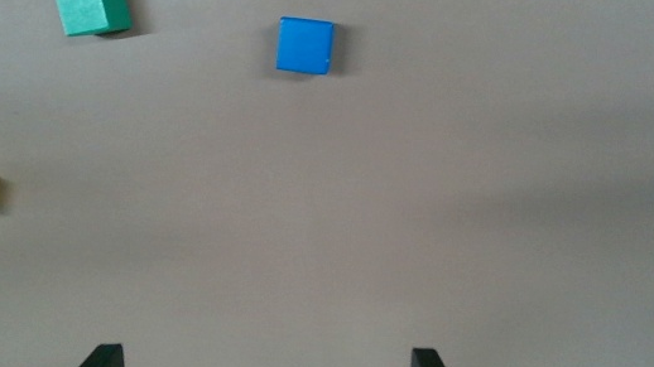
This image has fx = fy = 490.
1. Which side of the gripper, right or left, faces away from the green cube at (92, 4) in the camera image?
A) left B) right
B
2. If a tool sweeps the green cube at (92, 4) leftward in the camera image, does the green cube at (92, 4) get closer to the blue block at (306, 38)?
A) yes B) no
B
